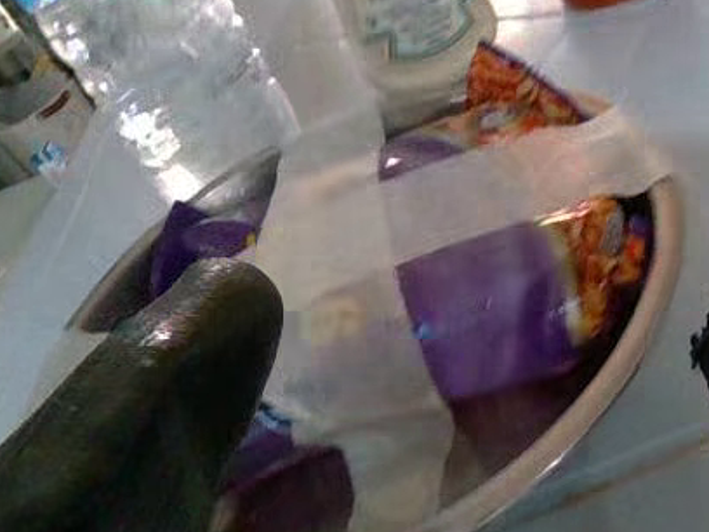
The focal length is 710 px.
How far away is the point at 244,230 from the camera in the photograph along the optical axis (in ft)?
0.629

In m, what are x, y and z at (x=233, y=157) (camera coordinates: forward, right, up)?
(0.257, -0.043, 0.039)

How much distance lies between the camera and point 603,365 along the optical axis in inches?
4.65

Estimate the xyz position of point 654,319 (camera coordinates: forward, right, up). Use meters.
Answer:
(0.121, 0.054, -0.009)

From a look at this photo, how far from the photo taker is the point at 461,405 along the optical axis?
135 millimetres

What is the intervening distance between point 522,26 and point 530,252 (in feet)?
0.602

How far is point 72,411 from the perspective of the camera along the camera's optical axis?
0.066 m

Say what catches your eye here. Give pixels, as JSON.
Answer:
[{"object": "metal bowl", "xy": [496, 454]}]

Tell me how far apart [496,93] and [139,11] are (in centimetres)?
12.1

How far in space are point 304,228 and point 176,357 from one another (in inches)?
3.92

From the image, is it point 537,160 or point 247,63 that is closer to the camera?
point 537,160

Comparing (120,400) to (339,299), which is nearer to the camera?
(120,400)

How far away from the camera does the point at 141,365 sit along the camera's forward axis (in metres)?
0.071

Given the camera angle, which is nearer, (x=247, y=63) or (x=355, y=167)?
(x=355, y=167)

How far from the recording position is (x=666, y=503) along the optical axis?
0.118 m

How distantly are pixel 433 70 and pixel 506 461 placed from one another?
7.04 inches

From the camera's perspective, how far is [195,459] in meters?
0.075

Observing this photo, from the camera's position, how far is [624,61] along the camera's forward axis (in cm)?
23.8
